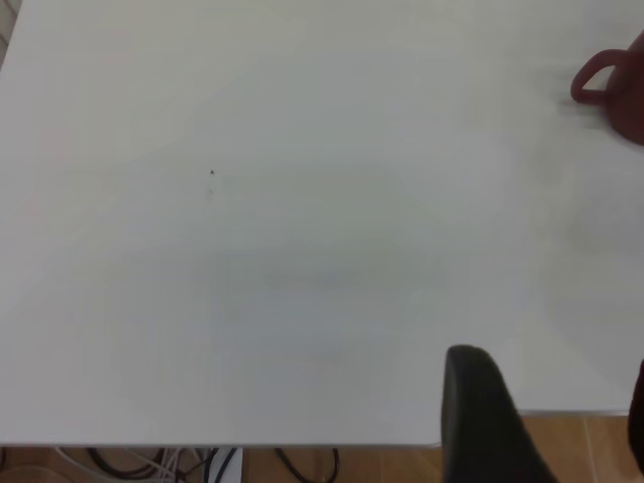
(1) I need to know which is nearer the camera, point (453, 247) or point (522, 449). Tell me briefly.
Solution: Point (522, 449) sits closer.
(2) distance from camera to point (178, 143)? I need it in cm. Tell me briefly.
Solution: That's 56.1cm.
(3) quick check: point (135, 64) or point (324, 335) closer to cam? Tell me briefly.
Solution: Point (324, 335) is in front.
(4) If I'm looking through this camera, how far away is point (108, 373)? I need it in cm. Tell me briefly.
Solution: 47.3cm from the camera.
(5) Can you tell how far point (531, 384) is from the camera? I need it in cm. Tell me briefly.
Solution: It's about 46.6cm away.
